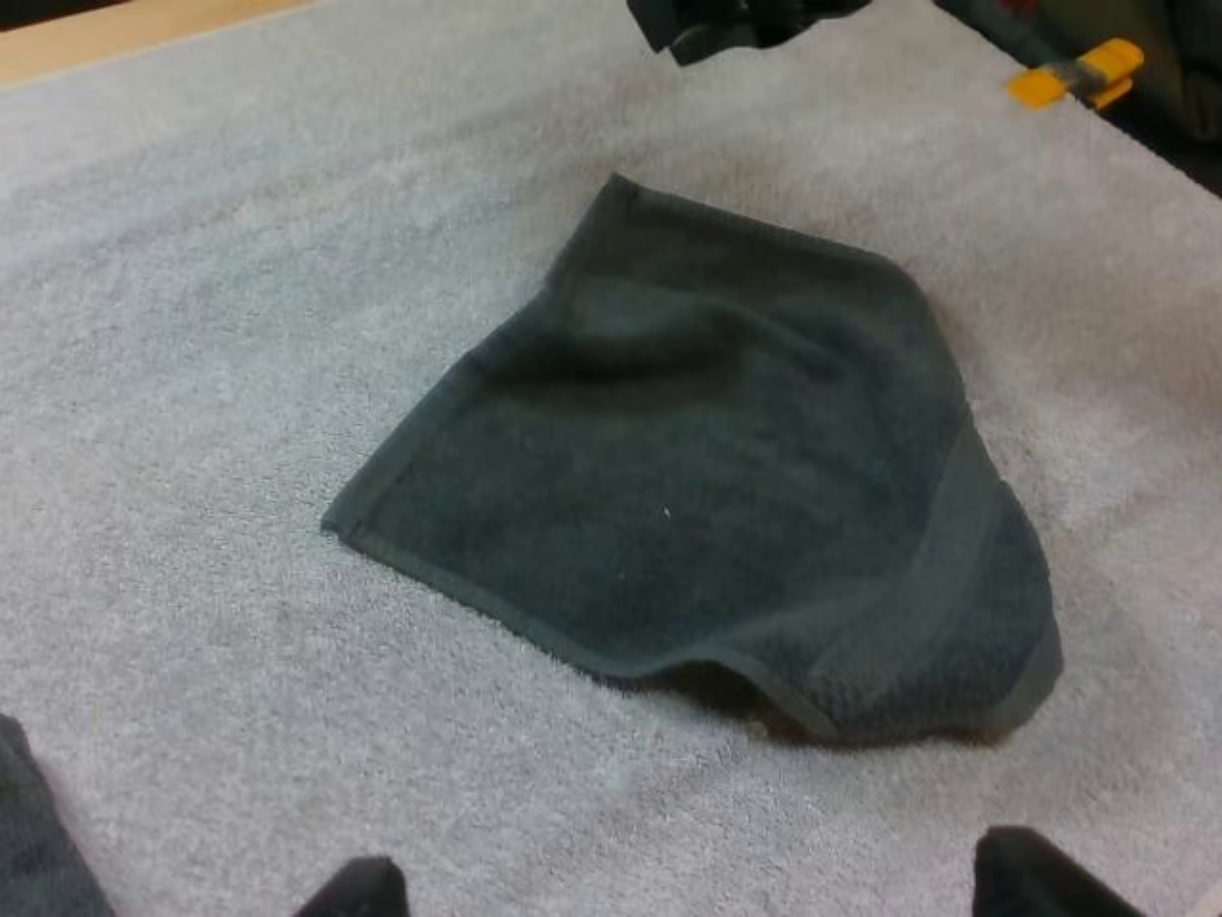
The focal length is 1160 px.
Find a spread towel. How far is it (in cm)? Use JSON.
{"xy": [709, 476], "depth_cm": 44.6}
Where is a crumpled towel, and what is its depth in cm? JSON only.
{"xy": [21, 833], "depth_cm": 30.9}
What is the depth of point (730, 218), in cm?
53.6
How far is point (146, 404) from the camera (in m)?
0.417
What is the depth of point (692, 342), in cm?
48.1
